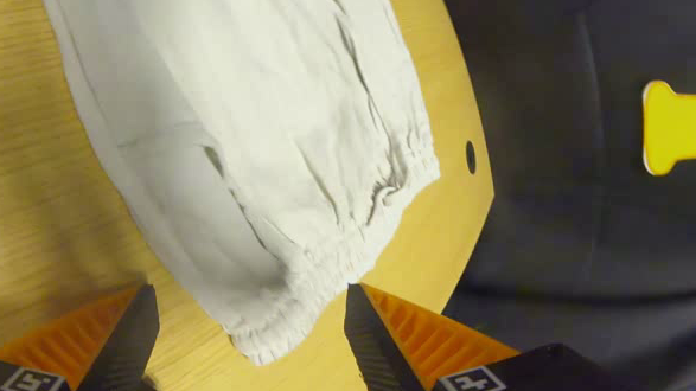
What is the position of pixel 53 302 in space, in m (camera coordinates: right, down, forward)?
(-0.106, 0.054, 0.109)

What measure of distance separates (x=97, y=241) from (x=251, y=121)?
9.9 cm

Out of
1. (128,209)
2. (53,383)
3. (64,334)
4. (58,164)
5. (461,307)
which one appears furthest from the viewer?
(461,307)

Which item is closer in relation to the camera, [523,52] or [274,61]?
[274,61]

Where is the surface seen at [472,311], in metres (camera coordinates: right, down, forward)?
(0.255, 0.263, 0.701)

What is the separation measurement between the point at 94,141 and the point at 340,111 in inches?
6.45

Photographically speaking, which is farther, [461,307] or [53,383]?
[461,307]

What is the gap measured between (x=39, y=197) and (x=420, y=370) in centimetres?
14.3

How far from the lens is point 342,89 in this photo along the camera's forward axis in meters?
0.26

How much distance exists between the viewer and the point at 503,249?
0.74 metres

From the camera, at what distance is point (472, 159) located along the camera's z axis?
0.62m

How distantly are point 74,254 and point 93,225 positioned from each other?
1.6 cm

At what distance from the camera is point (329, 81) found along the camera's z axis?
0.797 ft

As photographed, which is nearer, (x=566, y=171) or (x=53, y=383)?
(x=53, y=383)

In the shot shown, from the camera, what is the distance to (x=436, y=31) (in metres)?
0.54

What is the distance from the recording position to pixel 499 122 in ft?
2.28

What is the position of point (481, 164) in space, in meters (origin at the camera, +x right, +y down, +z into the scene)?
(0.253, -0.056, 0.681)

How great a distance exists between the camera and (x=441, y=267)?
0.46 metres

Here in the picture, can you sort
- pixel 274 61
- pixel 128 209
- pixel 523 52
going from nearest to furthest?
pixel 128 209 → pixel 274 61 → pixel 523 52

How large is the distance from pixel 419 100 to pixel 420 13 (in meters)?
0.21

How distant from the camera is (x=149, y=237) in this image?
144 mm

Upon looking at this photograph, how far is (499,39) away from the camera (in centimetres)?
59.4

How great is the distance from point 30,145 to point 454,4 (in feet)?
2.32
